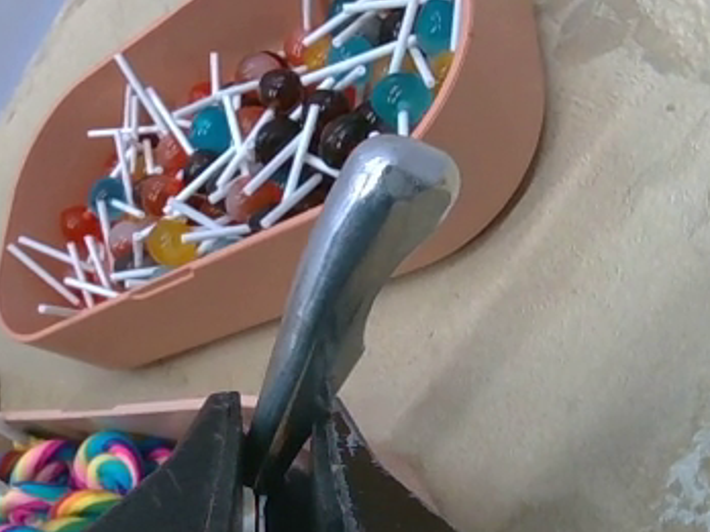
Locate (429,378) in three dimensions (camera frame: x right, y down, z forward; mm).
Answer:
(18, 27, 195)

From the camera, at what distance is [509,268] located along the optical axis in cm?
19.3

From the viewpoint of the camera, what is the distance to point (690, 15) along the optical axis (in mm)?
189

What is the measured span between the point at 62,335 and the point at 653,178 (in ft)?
0.540

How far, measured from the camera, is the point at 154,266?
23.8 cm

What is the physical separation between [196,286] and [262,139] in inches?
1.76

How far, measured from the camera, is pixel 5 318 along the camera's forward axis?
255mm

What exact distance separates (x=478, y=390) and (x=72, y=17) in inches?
13.51

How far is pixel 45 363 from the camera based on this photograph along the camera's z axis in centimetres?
31.1

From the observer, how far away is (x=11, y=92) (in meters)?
0.451

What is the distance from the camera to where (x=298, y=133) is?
0.725 feet

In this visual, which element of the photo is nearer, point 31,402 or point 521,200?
point 521,200

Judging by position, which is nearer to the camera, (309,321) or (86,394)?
(309,321)

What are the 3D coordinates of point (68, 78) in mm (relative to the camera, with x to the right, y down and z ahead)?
(-145, -95, 401)

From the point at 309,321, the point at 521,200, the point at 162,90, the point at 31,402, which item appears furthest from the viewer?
the point at 31,402

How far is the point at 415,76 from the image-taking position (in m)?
0.204

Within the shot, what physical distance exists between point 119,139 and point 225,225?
6.4cm
